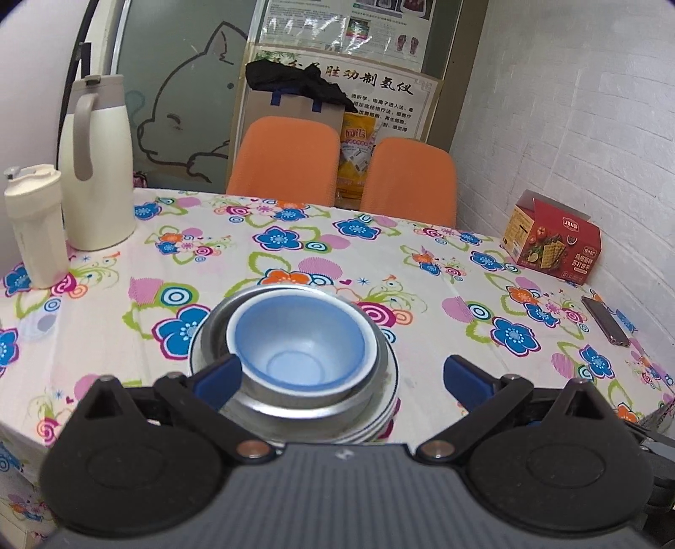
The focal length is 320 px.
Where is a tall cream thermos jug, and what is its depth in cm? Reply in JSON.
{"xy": [95, 151], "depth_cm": 28.4}
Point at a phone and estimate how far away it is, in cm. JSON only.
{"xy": [598, 311], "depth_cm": 51.6}
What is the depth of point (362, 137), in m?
1.34
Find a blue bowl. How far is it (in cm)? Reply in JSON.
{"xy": [296, 342], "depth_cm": 27.8}
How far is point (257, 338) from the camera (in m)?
0.25
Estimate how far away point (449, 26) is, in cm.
109.8
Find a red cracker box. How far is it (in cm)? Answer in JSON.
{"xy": [549, 237], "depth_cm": 58.9}
